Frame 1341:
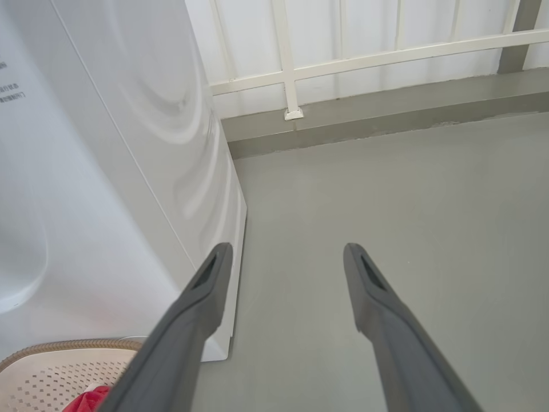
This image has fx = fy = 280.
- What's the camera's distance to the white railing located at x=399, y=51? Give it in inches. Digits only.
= 41.5
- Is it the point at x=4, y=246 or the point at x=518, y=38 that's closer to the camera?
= point at x=4, y=246
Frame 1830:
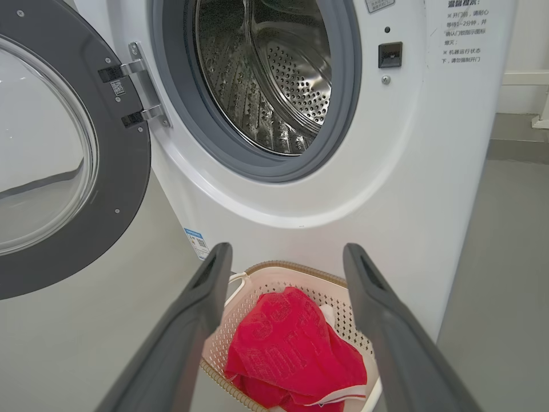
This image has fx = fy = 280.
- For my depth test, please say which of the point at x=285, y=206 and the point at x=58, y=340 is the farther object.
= point at x=58, y=340
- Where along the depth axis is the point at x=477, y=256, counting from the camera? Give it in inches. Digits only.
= 24.6
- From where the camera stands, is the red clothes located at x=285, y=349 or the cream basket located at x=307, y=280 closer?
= red clothes
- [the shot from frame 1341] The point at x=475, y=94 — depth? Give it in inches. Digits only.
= 41.1
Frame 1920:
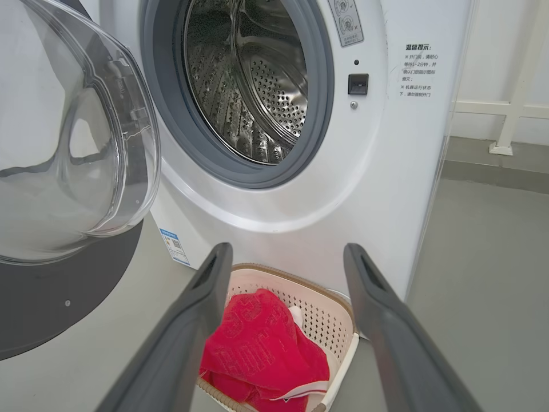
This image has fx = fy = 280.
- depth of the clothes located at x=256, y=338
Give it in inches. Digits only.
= 18.0
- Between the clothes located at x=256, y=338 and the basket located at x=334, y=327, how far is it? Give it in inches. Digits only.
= 5.6
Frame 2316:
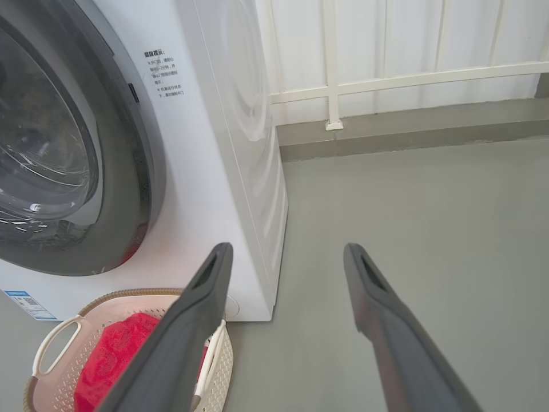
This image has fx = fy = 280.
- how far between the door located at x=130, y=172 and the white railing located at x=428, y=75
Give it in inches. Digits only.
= 47.5
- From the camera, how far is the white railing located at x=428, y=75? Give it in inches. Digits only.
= 44.6
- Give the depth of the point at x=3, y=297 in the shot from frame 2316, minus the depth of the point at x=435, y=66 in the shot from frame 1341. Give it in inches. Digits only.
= -15.4
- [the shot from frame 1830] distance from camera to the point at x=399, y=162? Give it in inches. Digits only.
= 12.3
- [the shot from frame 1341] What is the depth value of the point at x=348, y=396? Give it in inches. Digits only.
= 15.8
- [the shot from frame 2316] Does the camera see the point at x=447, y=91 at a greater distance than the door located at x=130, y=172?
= yes
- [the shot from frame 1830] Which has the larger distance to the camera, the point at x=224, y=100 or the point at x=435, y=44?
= point at x=224, y=100
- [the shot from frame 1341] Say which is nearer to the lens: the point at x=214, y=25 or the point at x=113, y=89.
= point at x=113, y=89
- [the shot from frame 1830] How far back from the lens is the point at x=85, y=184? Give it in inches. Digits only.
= 18.4
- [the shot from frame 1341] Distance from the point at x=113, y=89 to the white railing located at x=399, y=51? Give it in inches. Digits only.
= 42.7
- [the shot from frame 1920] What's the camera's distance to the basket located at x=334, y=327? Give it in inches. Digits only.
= 19.3
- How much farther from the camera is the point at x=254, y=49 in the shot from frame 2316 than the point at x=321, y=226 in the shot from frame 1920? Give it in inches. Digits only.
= 6.6
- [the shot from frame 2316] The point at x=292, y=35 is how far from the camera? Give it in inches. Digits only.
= 45.8
